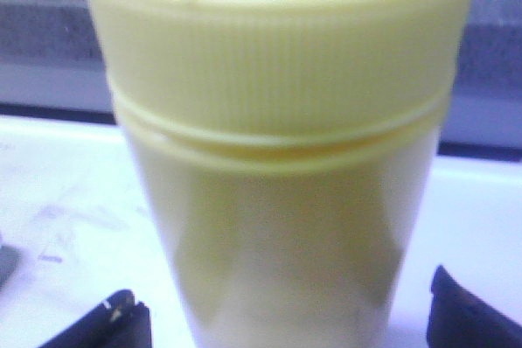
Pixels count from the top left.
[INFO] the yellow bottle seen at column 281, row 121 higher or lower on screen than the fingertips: higher
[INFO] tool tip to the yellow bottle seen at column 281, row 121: 6.1 centimetres
